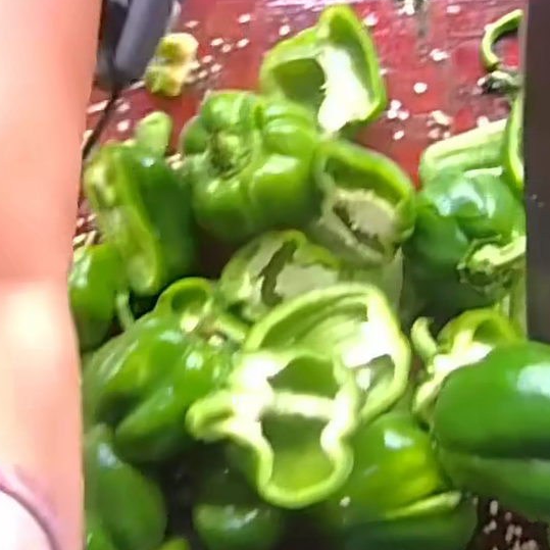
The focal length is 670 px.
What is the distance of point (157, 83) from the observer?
0.43 m

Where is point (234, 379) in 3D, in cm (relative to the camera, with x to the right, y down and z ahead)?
(-1.9, 5.0, 32.1)

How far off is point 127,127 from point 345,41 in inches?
5.81

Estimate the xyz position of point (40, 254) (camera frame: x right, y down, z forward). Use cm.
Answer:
(-8.0, -0.7, 23.4)

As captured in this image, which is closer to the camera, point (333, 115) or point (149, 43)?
point (149, 43)

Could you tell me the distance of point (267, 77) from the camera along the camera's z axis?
1.332 feet

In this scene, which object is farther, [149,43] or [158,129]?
[158,129]

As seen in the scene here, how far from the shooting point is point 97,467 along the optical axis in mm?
330

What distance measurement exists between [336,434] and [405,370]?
0.06m

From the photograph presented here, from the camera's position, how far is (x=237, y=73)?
1.421 feet

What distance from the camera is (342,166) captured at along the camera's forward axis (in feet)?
1.12

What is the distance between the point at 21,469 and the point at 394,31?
0.34 metres

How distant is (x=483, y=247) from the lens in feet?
1.08

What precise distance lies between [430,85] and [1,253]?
282 mm

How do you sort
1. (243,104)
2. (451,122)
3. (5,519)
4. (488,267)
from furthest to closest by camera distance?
(451,122)
(243,104)
(488,267)
(5,519)

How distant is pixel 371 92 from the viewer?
381mm

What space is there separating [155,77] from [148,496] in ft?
0.83

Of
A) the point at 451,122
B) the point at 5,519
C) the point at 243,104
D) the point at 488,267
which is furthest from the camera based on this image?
the point at 451,122

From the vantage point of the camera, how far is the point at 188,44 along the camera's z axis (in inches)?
16.77

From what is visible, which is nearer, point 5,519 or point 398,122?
point 5,519

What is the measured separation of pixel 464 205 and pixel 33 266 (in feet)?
0.67

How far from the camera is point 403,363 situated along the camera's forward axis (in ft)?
1.12

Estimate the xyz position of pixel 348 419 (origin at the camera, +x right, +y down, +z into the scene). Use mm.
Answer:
(34, 67, 306)
